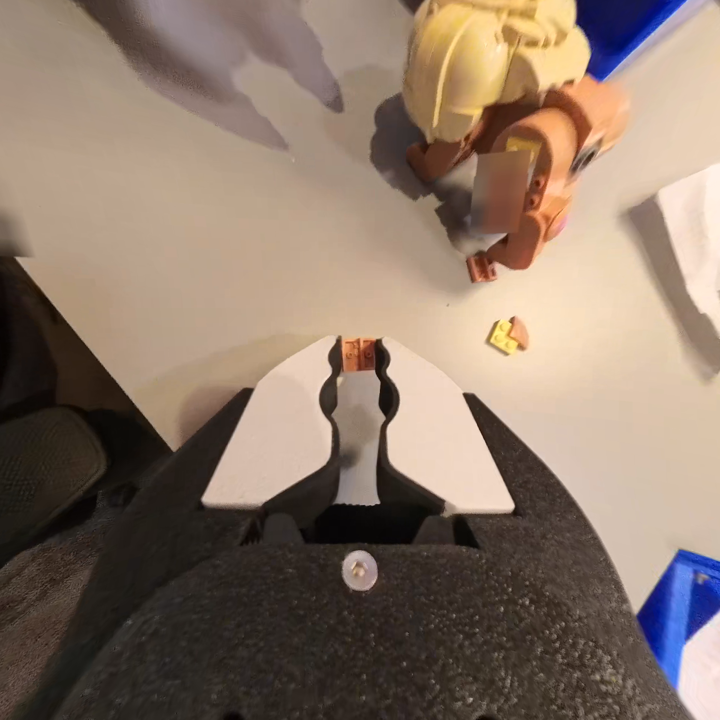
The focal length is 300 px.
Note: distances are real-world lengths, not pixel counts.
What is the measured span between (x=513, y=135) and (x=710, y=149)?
25.4 centimetres

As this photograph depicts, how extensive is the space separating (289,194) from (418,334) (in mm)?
110

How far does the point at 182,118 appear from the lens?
170 mm

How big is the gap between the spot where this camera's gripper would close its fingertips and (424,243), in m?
0.086

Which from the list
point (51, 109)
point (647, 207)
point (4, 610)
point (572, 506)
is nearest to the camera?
point (572, 506)

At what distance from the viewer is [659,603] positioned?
0.185 meters

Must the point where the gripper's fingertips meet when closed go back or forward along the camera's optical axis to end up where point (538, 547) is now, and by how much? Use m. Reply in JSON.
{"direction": "back", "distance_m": 0.087}

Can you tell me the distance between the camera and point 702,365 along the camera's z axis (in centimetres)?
21.1

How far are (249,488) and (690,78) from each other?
1.449ft

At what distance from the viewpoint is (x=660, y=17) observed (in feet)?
0.479

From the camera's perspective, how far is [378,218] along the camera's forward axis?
0.183 meters

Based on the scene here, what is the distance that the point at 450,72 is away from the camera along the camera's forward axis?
127 millimetres

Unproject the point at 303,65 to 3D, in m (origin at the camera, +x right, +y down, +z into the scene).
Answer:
(-0.035, -0.184, 0.189)

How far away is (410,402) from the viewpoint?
0.298ft

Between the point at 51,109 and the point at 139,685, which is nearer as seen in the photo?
the point at 139,685

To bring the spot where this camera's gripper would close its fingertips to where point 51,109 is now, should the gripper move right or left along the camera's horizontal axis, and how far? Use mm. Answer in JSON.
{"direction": "left", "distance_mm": 160}

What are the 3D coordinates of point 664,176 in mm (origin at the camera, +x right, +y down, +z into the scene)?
(233, -140, 231)

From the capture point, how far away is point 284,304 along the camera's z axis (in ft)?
0.541

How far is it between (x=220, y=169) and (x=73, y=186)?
72 mm

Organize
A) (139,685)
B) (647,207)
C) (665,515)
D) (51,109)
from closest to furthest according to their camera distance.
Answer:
(139,685) < (51,109) < (665,515) < (647,207)

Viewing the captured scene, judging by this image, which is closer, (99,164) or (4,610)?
(99,164)

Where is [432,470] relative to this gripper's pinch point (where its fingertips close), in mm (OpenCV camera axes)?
(18, 34, -73)

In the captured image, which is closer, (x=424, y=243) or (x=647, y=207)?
(x=424, y=243)

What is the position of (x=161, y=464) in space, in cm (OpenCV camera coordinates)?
(-20.0, 10.5, 30.4)

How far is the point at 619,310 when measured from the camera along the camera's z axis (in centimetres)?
20.5

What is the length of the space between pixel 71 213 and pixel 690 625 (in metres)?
0.469

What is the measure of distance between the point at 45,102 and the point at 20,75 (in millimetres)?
19
